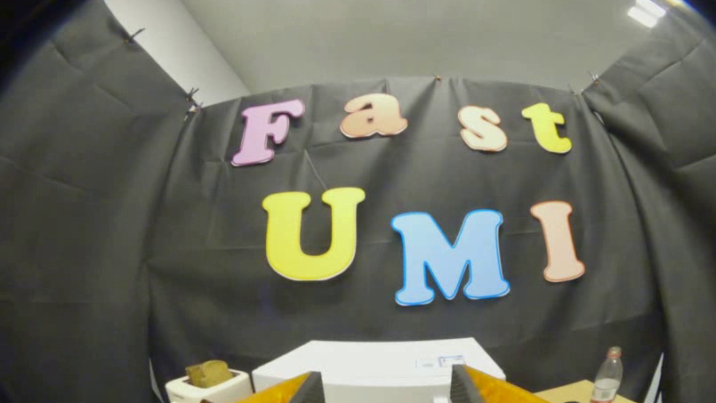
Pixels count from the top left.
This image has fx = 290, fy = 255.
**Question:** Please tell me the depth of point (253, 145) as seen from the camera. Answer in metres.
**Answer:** 1.115 m

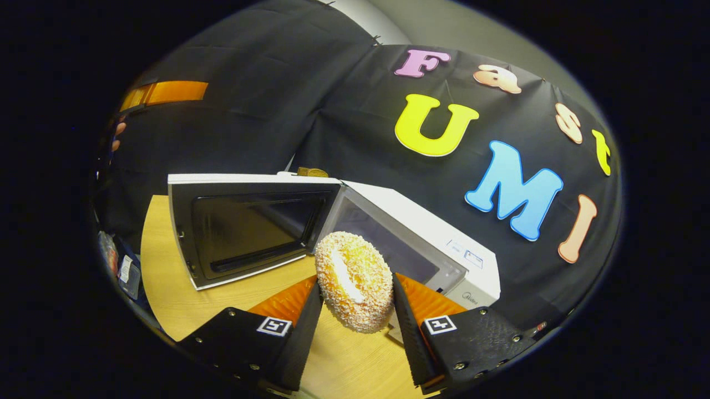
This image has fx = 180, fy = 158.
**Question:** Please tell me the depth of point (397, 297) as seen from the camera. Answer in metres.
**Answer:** 0.110 m

